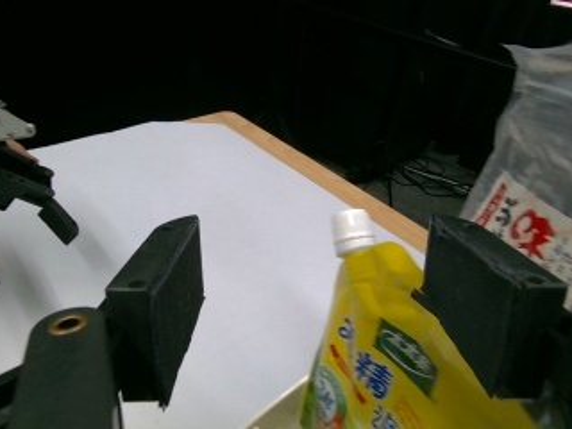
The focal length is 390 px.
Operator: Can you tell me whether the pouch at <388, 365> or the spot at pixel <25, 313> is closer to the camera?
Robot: the pouch at <388, 365>
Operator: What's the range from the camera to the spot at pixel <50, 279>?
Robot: about 39.3 centimeters
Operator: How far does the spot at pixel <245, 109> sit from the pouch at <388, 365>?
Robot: about 163.0 centimeters
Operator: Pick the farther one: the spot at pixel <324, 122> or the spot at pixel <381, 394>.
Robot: the spot at pixel <324, 122>
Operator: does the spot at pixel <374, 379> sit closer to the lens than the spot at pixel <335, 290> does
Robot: yes
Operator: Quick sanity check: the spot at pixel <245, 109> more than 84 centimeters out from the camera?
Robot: yes
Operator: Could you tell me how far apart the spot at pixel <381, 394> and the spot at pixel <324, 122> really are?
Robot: about 173.1 centimeters
